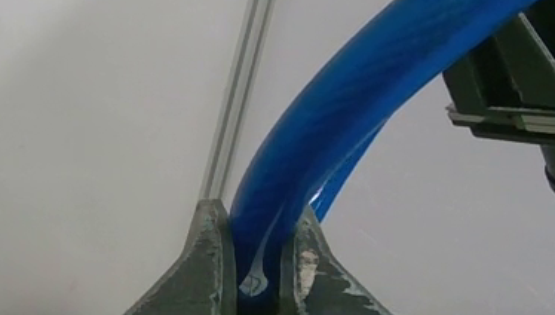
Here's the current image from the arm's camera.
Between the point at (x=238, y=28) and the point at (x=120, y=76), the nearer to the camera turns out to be the point at (x=120, y=76).
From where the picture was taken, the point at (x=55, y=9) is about 72 cm away.
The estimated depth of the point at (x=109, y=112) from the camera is 82 cm.
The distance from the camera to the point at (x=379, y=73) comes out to 9 cm.
